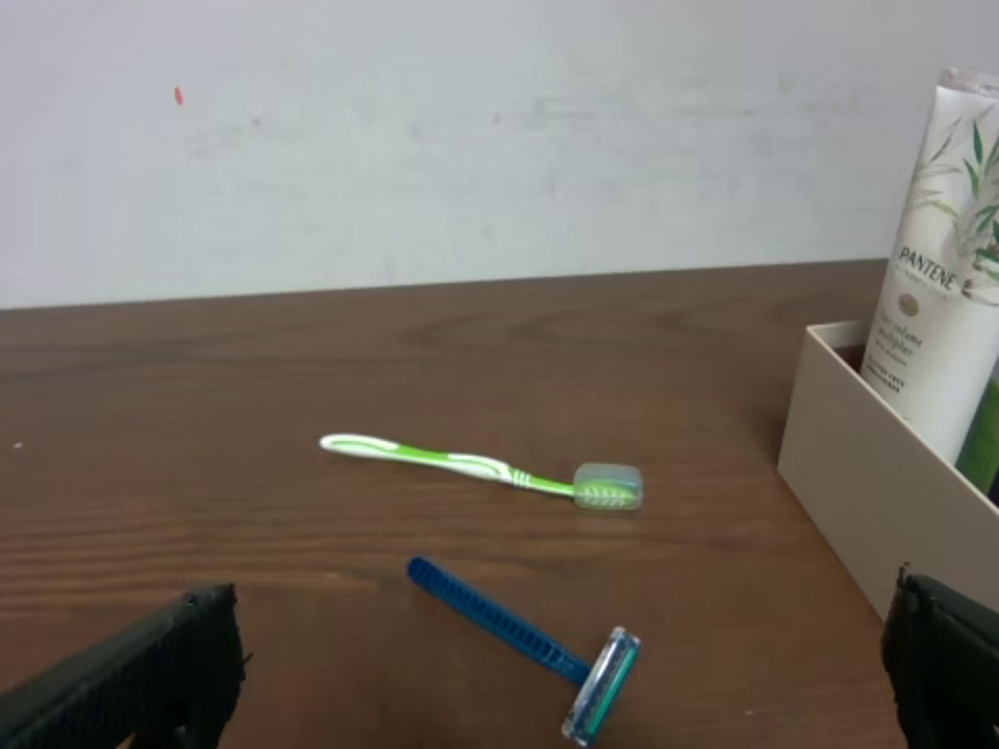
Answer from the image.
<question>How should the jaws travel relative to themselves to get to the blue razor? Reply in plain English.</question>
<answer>0.8 inches to the right, 5.7 inches down and 4.4 inches forward in the hand's frame.</answer>
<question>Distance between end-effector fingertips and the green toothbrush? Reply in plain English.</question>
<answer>About 10.3 inches from the green toothbrush.</answer>
